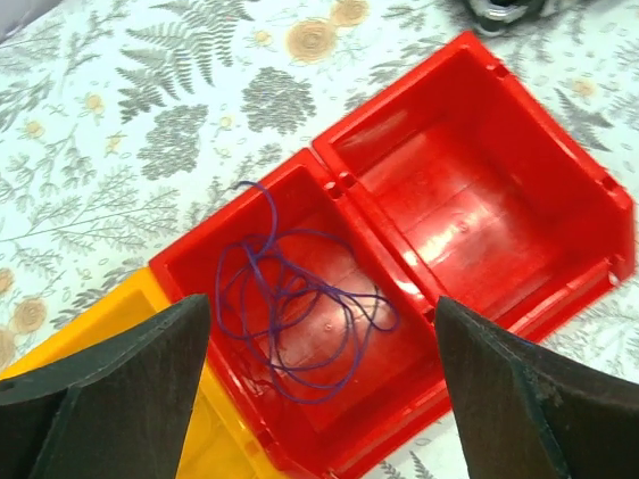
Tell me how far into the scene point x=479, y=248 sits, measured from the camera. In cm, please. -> Roughly 31.7 cm.
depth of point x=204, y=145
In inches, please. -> Roughly 14.3 in.
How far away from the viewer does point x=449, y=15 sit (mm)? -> Roughly 359 mm.
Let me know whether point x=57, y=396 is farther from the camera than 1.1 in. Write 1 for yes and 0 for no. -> 1
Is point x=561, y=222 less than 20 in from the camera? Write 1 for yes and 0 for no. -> 1
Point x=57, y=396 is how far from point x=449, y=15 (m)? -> Roughly 0.384 m.
